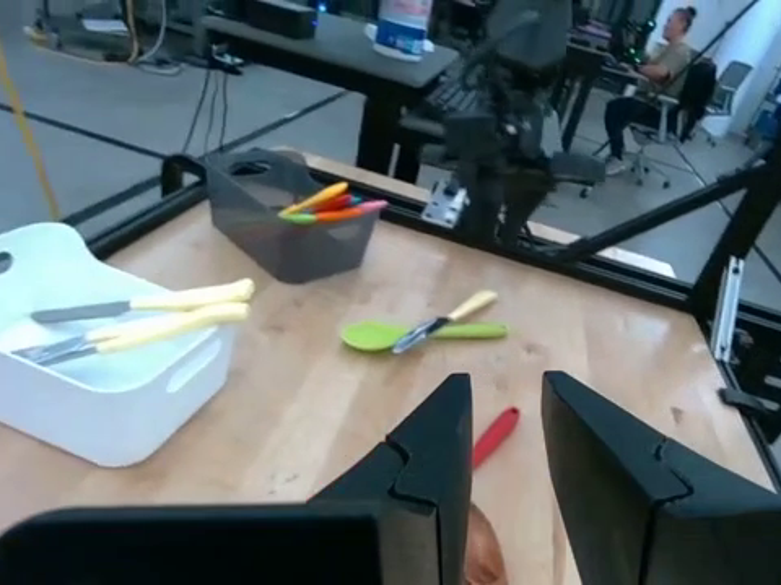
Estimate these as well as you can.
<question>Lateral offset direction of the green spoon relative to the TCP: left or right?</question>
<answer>Left.</answer>
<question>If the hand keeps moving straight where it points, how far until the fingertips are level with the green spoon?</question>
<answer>Around 0.399 meters.</answer>
